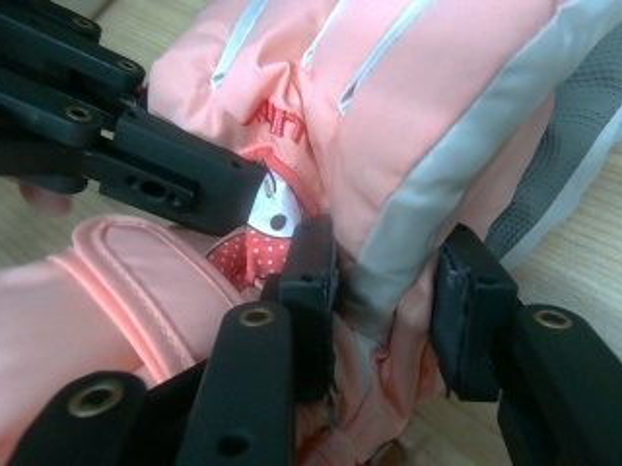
The glove at (413, 88) sits 6.9 cm from the camera.
From the lens, pixel (403, 241) is about 7.7 cm away.
The distance from the glove at (413, 88) to pixel (78, 24) is 11.0 cm.
The real-world distance between pixel (183, 243) and pixel (232, 146) is approximately 2.5 cm.
Relative to the camera, pixel (376, 107) sits at a depth of 7.3 cm.
The estimated depth of pixel (343, 313) from the camera is 8.9 cm.
The camera is separated from pixel (232, 146) by 9.7 cm.
Relative to the camera, pixel (78, 24) sits at a depth of 12.8 cm.
